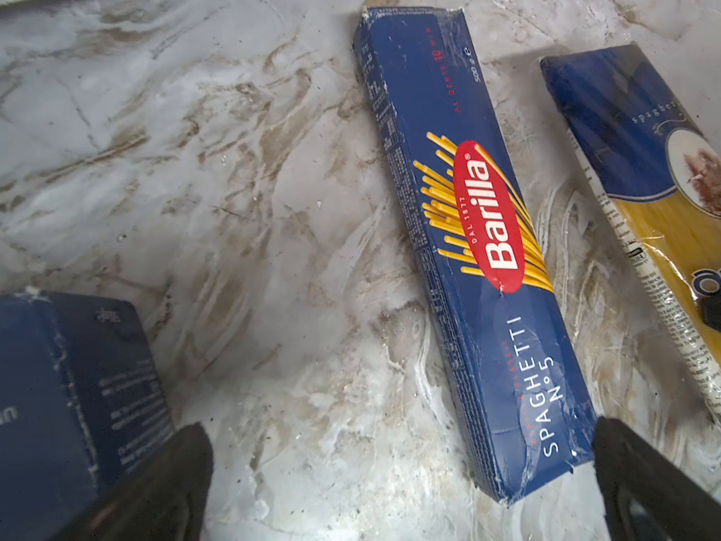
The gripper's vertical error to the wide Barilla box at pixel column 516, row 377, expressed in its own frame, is 7.0 centimeters down.
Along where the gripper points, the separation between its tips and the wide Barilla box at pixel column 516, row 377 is 8.3 centimeters.
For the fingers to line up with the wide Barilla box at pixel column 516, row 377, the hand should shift 5.8 centimeters right.
